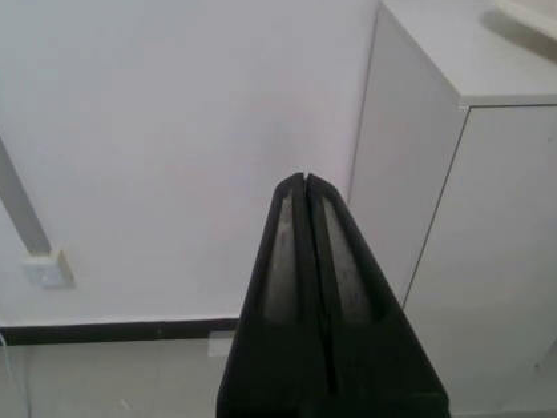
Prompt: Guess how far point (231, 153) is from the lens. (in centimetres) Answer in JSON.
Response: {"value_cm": 60.5}

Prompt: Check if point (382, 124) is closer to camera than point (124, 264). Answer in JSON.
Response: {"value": true}

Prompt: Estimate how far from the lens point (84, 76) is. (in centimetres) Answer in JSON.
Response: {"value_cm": 51.6}

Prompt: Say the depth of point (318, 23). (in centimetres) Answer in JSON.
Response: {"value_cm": 50.5}

